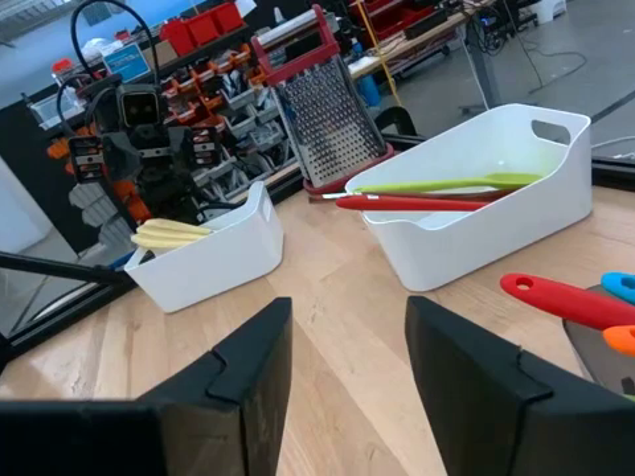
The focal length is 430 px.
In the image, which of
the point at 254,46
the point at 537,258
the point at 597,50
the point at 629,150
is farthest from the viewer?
the point at 597,50

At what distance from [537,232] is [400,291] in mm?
127

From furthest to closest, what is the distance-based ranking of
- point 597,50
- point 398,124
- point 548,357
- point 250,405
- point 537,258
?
1. point 597,50
2. point 398,124
3. point 537,258
4. point 548,357
5. point 250,405

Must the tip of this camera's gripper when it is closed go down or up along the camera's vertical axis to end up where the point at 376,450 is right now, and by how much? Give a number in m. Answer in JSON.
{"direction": "down", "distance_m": 0.115}

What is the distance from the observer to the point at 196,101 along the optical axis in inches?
87.79

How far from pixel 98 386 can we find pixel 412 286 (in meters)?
0.380

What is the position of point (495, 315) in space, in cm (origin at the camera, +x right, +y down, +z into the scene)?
(13.4, 5.8, 32.4)

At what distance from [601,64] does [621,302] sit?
12.193ft

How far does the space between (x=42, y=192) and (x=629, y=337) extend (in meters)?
4.861

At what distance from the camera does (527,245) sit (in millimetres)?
371

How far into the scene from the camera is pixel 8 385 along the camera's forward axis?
597 millimetres

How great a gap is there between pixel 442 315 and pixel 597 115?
9.617ft

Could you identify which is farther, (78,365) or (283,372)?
(78,365)

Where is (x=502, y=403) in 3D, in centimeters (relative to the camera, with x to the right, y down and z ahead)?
(2.7, 2.4, 6.3)

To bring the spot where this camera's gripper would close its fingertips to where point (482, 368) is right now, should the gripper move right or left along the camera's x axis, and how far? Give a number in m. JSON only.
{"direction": "right", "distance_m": 0.019}

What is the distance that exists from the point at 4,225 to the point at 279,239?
493.7 cm

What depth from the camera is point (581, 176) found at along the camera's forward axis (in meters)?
0.350

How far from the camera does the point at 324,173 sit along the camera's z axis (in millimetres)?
667

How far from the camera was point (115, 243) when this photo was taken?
3011 millimetres

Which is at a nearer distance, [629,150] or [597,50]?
[629,150]

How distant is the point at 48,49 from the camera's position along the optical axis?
389.6 cm

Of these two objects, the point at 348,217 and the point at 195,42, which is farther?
the point at 195,42

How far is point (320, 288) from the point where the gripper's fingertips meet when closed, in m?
0.356

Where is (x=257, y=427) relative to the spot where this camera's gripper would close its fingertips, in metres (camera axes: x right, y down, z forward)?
(-0.017, 0.010, -0.044)

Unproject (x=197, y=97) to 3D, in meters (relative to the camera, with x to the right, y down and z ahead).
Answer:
(-0.629, -0.738, 2.219)

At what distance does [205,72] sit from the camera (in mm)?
2191

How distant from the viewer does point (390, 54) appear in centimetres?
241.4
